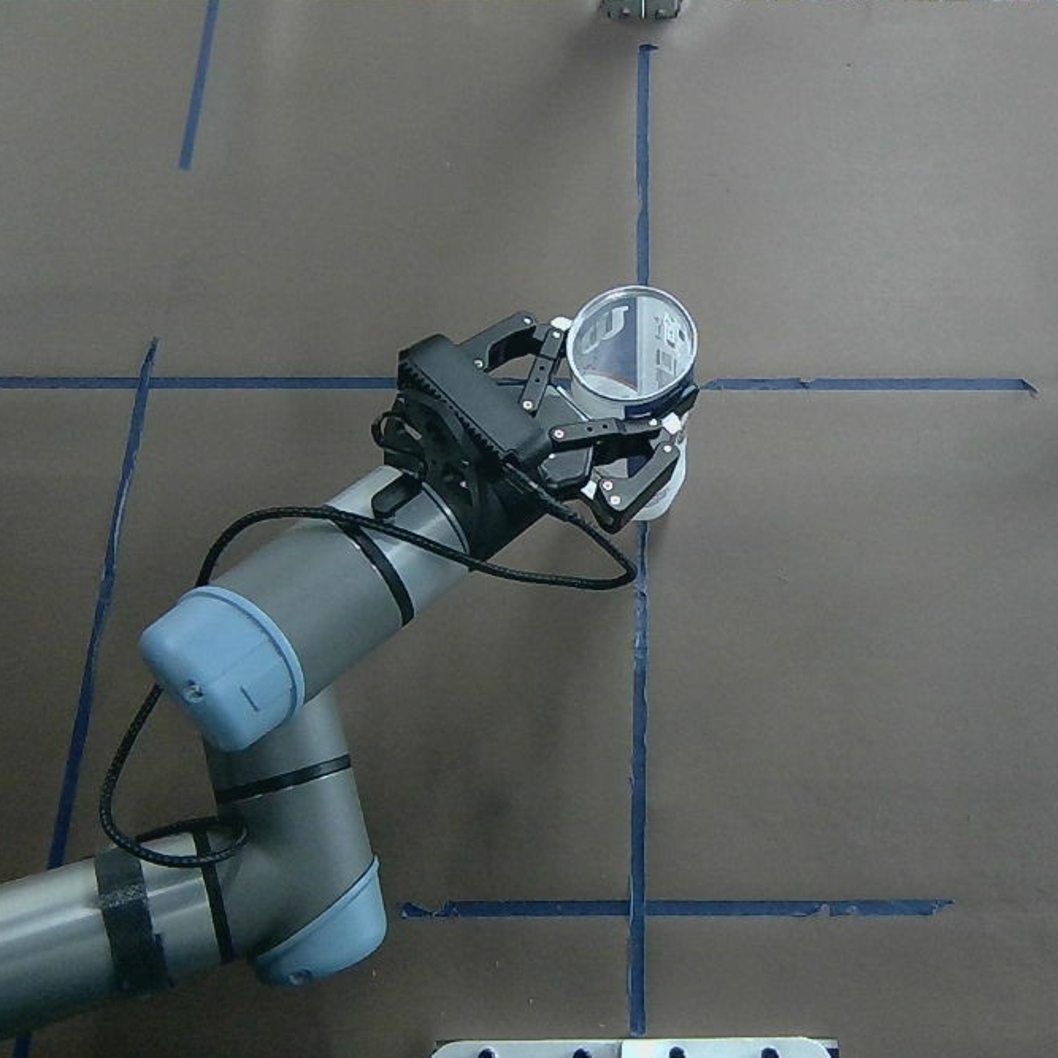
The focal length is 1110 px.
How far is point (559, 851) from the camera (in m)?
0.767
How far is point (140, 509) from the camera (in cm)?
85.5
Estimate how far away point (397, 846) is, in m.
0.768
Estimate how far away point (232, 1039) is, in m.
0.724
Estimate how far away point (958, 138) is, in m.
0.985
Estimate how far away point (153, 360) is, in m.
0.898
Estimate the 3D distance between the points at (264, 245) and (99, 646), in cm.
35.6
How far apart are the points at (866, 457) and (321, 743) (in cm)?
47.2
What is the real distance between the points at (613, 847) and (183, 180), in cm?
67.8
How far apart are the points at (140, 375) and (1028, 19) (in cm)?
84.8
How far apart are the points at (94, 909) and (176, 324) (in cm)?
51.6
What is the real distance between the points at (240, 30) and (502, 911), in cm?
80.8
